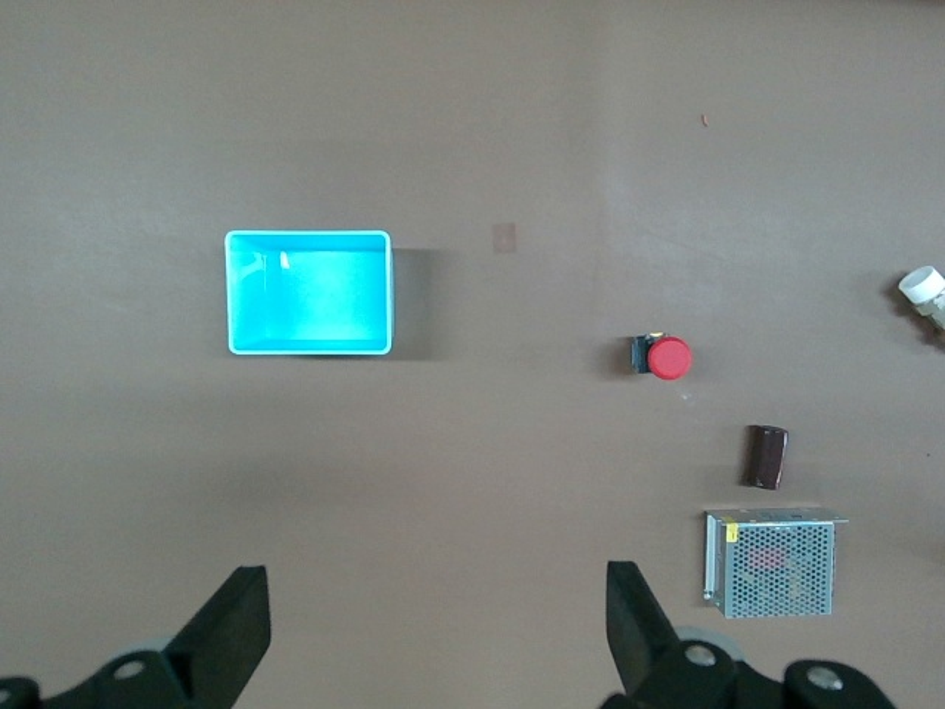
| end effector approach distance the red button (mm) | 349 |
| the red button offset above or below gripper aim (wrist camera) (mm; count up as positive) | 34 |
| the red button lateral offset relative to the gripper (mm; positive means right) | 180 |
